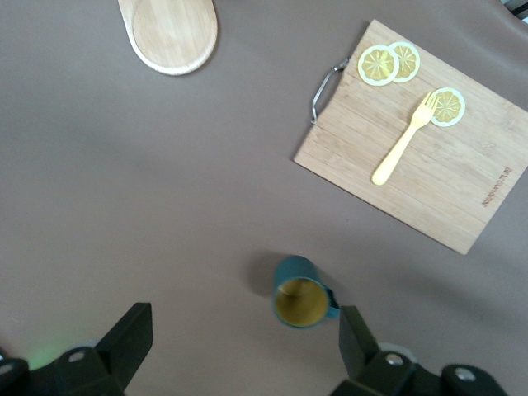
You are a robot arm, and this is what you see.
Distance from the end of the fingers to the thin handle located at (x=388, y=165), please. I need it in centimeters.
approx. 40.7cm
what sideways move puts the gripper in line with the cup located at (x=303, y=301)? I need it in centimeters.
right 7.0cm
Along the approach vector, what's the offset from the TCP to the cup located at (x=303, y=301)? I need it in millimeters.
approx. 351mm
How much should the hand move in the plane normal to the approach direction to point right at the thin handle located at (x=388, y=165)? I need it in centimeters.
right 19.9cm, then up 8.9cm
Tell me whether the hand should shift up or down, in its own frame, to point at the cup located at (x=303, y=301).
down
